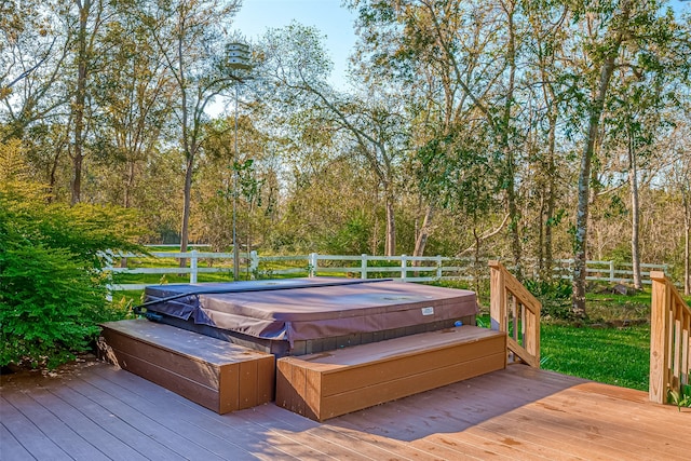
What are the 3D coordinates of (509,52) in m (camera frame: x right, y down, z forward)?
(2.80, -3.05, 8.91)

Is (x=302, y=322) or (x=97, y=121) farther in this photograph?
(x=97, y=121)

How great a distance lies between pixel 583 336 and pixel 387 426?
5.61 m

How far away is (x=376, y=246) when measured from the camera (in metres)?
14.5

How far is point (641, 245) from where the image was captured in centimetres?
1756

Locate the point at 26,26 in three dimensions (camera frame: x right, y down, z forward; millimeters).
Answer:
(-6993, -4473, 11414)

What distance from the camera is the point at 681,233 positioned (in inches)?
650

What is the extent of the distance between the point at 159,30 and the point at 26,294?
11892mm

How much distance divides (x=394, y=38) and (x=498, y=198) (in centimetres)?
452

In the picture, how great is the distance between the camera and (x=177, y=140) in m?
15.7

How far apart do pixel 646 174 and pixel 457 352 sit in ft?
42.6

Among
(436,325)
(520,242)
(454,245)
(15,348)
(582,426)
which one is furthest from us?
(454,245)

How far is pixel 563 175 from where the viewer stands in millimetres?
9211

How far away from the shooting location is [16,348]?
12.3 feet

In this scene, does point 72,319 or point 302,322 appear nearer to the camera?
point 302,322

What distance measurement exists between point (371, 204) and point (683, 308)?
10722 millimetres

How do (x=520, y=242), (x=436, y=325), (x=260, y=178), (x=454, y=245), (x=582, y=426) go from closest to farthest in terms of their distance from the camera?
(x=582, y=426), (x=436, y=325), (x=520, y=242), (x=454, y=245), (x=260, y=178)

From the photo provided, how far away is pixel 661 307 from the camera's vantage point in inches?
138

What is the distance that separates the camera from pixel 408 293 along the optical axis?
474cm

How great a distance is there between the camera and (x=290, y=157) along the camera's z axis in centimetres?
1348

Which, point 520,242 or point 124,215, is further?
point 520,242

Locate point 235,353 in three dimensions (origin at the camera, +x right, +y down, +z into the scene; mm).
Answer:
(-698, 784, 3318)

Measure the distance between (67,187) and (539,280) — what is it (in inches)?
565
